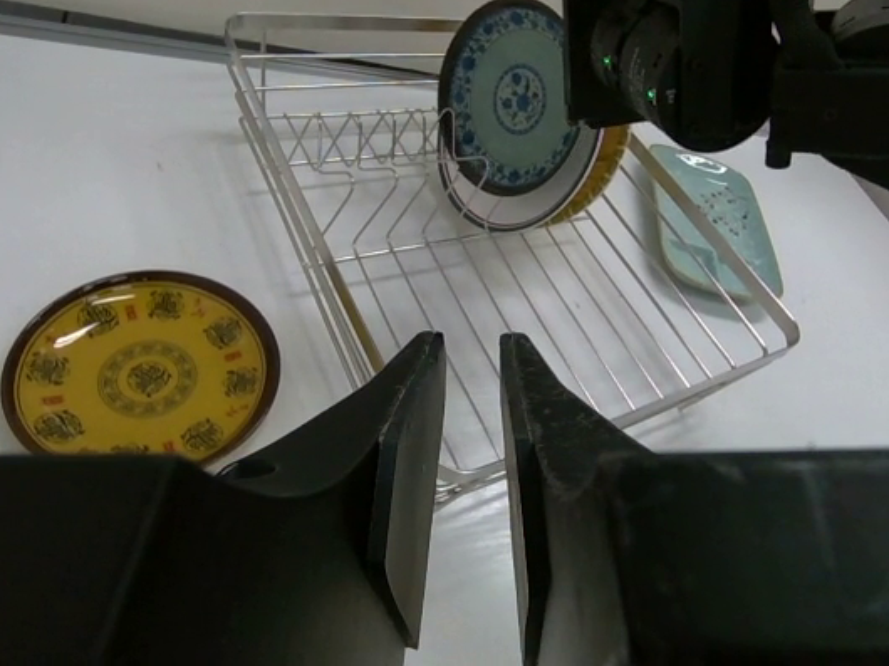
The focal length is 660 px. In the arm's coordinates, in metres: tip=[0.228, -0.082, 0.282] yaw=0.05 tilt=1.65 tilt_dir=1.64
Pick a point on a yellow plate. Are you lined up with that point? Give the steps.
Yellow plate: pixel (148, 363)
Where the gripper would land if lowered vertically: (320, 654)
Offset right in the picture ≈ -0.135 m
Offset up in the picture ≈ 0.153 m
Picture right, in the arm's axes = (cos(yaw), sin(yaw)) = (cos(0.05), sin(0.05)) = (0.999, 0.050)
Picture up, in the arm's axes = (-sin(yaw), cos(yaw)) = (-0.050, 0.999)
Move = offset right × picture right + offset up × picture up = -0.135 × (0.999, 0.050) + 0.153 × (-0.050, 0.999) = (-0.143, 0.146) m
Goal = tip + move = (0.228, -0.082) + (-0.143, 0.146) = (0.085, 0.064) m
Distance to move = √((-0.143)² + 0.146²) = 0.204 m
Lined up (within 0.02 m)? 0.204 ≥ 0.02, so no
